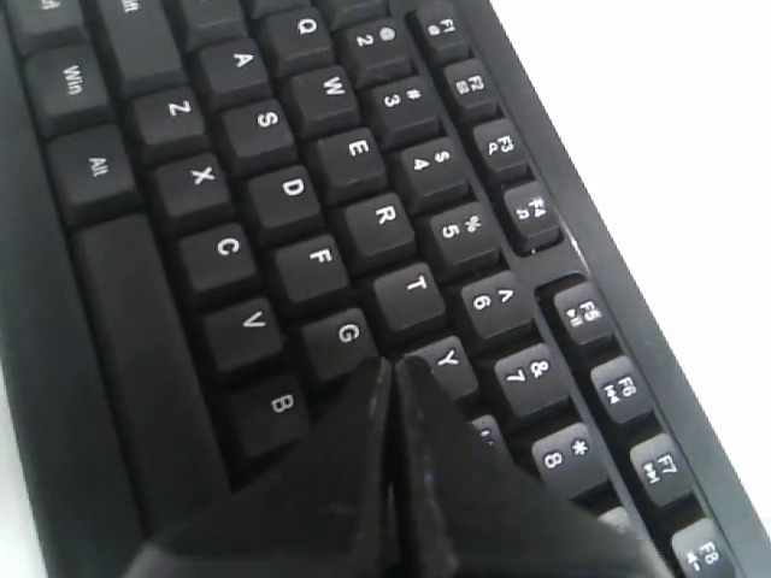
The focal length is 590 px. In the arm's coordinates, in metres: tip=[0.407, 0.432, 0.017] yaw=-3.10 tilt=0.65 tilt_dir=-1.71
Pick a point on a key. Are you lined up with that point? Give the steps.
Key: pixel (89, 163)
Where the gripper would land, going straight down: (386, 432)
Offset right in the picture ~ -0.070 m
Offset up in the picture ~ 0.059 m
Picture right, in the arm's axes = (cos(yaw), sin(yaw)) = (cos(-3.10), sin(-3.10)) = (-0.999, -0.042)
Picture up, in the arm's axes = (-sin(yaw), cos(yaw)) = (0.042, -0.999)
Move = offset right * picture right + offset up * picture up = -0.070 * (-0.999, -0.042) + 0.059 * (0.042, -0.999) = (0.072, -0.056) m
Target = tip + move = (0.407, 0.432) + (0.072, -0.056) = (0.479, 0.376) m
Length of the move = sqrt(0.072**2 + (-0.056)**2) = 0.091 m
Lined up (within 0.02 m)? 0.091 >= 0.02, so no
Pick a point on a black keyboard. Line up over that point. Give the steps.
Black keyboard: pixel (263, 195)
Where the gripper would land, going straight down: (386, 432)
Offset right in the picture ~ -0.030 m
Offset up in the picture ~ 0.053 m
Picture right, in the arm's axes = (cos(yaw), sin(yaw)) = (cos(-3.10), sin(-3.10)) = (-0.999, -0.042)
Picture up, in the arm's axes = (-sin(yaw), cos(yaw)) = (0.042, -0.999)
Move = offset right * picture right + offset up * picture up = -0.030 * (-0.999, -0.042) + 0.053 * (0.042, -0.999) = (0.032, -0.052) m
Target = tip + move = (0.407, 0.432) + (0.032, -0.052) = (0.439, 0.380) m
Length of the move = sqrt(0.032**2 + (-0.052)**2) = 0.061 m
Lined up before moving (within 0.02 m)? 0.061 >= 0.02, so no
